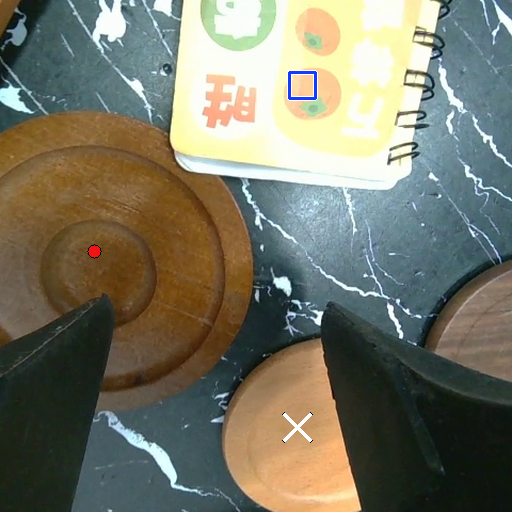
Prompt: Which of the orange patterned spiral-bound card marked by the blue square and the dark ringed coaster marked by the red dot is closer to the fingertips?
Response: The dark ringed coaster

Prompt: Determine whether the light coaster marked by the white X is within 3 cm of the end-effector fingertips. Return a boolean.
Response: False

